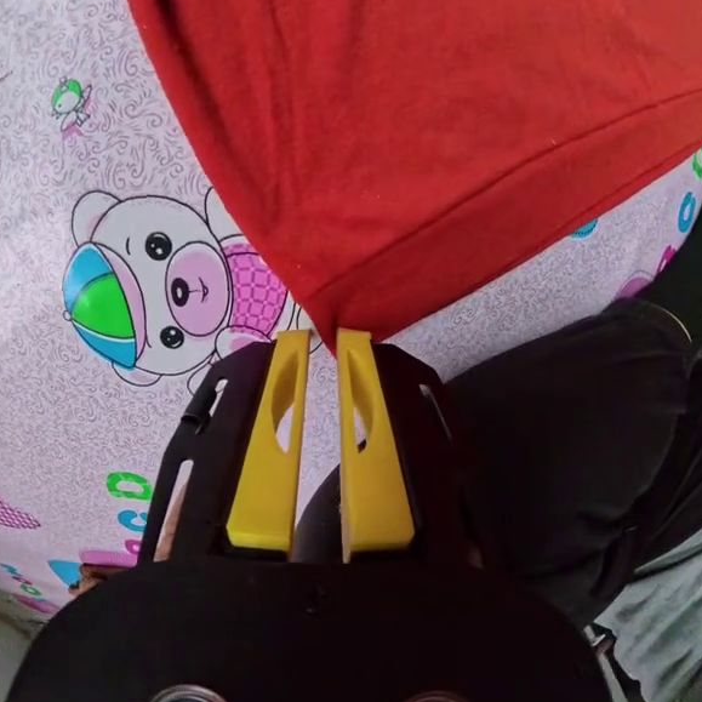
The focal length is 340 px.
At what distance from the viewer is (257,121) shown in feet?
0.381

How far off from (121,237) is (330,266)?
97mm

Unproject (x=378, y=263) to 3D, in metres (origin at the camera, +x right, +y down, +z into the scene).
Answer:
(0.014, -0.043, 0.164)

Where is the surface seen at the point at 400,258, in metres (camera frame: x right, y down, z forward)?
(0.025, -0.046, 0.166)

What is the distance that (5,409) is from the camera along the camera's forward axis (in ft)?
0.479

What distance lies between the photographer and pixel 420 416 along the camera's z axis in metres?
0.092

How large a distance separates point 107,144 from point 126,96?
0.86 inches

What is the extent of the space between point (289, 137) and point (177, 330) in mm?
105

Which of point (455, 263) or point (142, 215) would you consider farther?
point (455, 263)

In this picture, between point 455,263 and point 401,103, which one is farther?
point 455,263

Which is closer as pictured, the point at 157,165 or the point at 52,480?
the point at 157,165

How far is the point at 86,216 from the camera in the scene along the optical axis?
0.112 m

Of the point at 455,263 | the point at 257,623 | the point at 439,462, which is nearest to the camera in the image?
the point at 257,623

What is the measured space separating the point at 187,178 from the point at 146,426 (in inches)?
5.75

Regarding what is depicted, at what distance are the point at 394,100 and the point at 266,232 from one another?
0.272ft

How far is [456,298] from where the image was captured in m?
0.191

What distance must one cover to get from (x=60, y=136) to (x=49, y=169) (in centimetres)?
1.5

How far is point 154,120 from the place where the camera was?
0.336ft

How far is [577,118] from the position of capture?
146 millimetres

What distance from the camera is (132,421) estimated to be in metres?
0.177

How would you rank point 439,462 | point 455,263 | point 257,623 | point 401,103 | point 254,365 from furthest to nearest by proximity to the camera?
1. point 455,263
2. point 401,103
3. point 254,365
4. point 439,462
5. point 257,623

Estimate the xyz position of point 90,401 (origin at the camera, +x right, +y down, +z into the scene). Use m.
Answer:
(-0.152, 0.032, 0.162)

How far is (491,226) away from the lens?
170 millimetres
